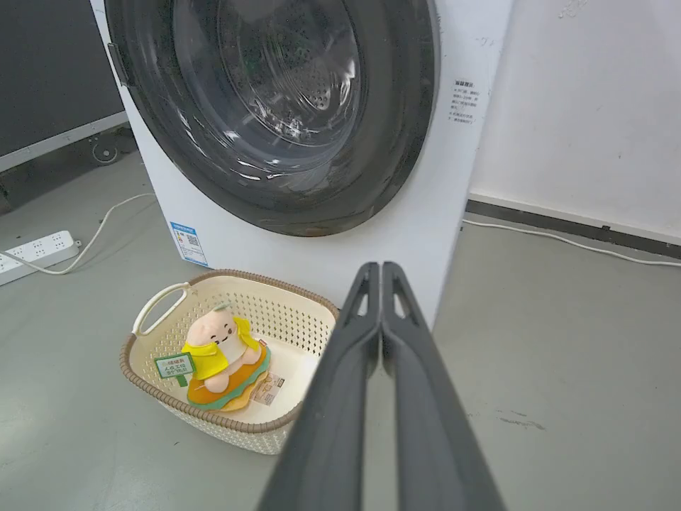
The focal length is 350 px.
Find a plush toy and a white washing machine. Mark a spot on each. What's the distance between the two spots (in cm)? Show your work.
Plush toy: pixel (230, 355), depth ~ 53.8 cm
White washing machine: pixel (306, 101), depth ~ 51.5 cm
Gap in the image plane ~ 40.5 cm
Depth gap = 53.8 - 51.5 = 2.3 cm
Distance = sqrt(gap in the image plane**2 + depth gap**2) = sqrt(40.5**2 + 2.3**2) = 40.6 cm
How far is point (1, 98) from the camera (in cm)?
87.9
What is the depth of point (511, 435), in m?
0.575
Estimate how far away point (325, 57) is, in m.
0.462
